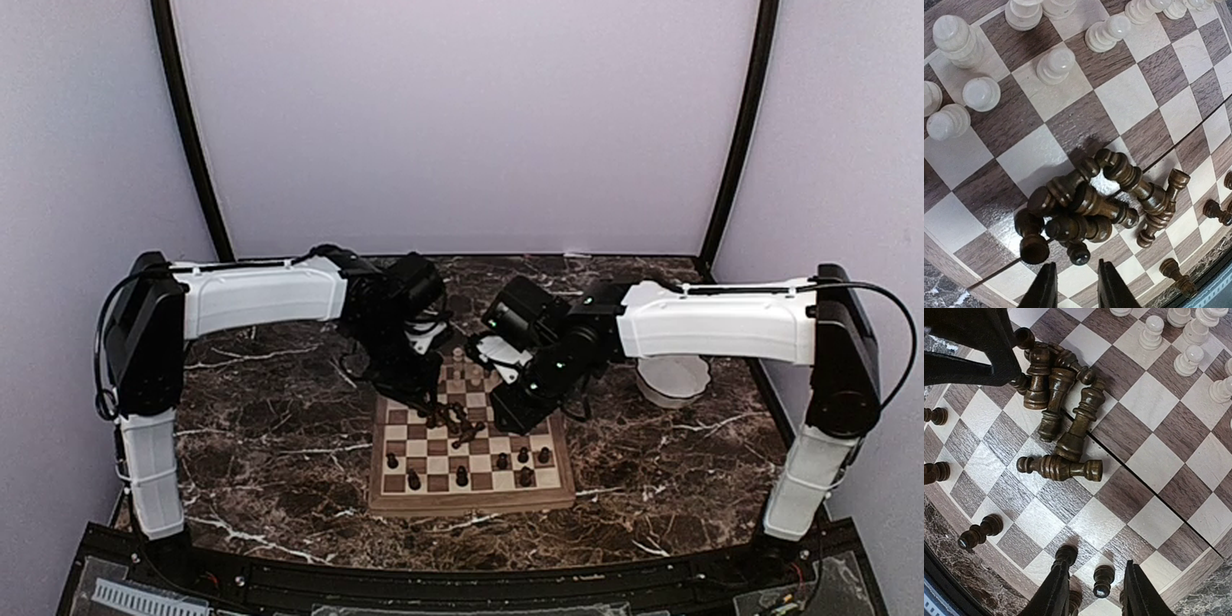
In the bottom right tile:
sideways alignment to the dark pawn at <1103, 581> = right by 0.5 centimetres
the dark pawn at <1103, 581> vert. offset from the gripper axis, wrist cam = down by 4.4 centimetres
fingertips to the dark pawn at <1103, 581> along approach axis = 2.6 centimetres
